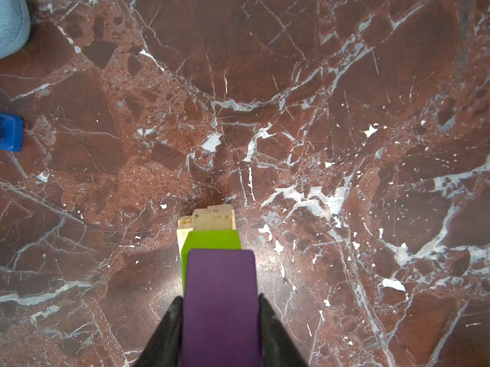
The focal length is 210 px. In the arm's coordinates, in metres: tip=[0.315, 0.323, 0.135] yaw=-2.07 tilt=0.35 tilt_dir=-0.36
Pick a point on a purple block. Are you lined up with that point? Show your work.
Purple block: at (221, 289)
Going straight down, the gripper lands at: (214, 306)
Error right in the image ≈ 0.004 m
Error up in the image ≈ 0.012 m
Image right, in the arm's axes = (cos(yaw), sin(yaw)) = (cos(-2.07), sin(-2.07)) = (-0.479, -0.878)
Image up, in the arm's axes = (-sin(yaw), cos(yaw)) = (0.878, -0.479)
Move = error right × image right + error up × image up = 0.004 × (-0.479, -0.878) + 0.012 × (0.878, -0.479) = (0.009, -0.009) m
Goal = tip + move = (0.315, 0.323) + (0.009, -0.009) = (0.324, 0.314) m
Distance to move = √(0.009² + (-0.009)²) = 0.013 m
Lined up (within 0.02 m)? 0.013 < 0.02, so yes
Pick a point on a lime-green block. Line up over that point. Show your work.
Lime-green block: at (213, 240)
Going straight down, the gripper lands at: (214, 306)
Error right in the image ≈ -0.002 m
Error up in the image ≈ 0.018 m
Image right, in the arm's axes = (cos(yaw), sin(yaw)) = (cos(-2.07), sin(-2.07)) = (-0.479, -0.878)
Image up, in the arm's axes = (-sin(yaw), cos(yaw)) = (0.878, -0.479)
Move = error right × image right + error up × image up = -0.002 × (-0.479, -0.878) + 0.018 × (0.878, -0.479) = (0.017, -0.007) m
Goal = tip + move = (0.315, 0.323) + (0.017, -0.007) = (0.332, 0.316) m
Distance to move = √(0.017² + (-0.007)²) = 0.018 m
Already lined up (within 0.02 m)? 0.018 < 0.02, so yes
